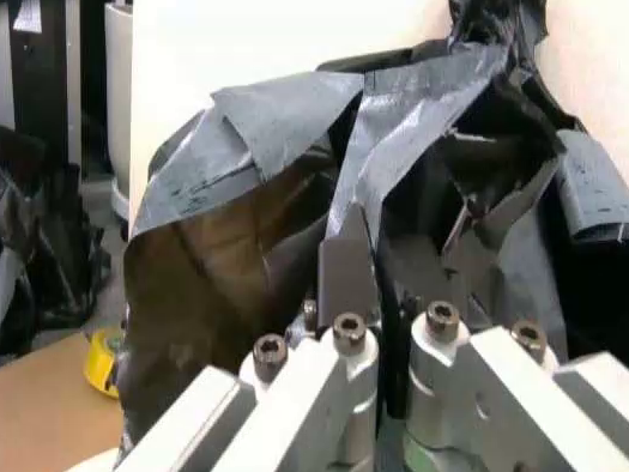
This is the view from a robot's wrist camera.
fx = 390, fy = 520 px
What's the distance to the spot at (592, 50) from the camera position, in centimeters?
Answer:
Roughly 29.1 cm from the viewpoint.
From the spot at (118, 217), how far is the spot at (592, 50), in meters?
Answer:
They're about 1.246 m apart.
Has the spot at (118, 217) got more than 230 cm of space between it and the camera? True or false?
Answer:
False.
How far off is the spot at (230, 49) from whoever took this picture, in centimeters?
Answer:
Somewhere near 53.5 cm.
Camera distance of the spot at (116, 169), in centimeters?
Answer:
It's 113.2 cm away.
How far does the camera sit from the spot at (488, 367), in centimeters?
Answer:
7.3 cm or so.
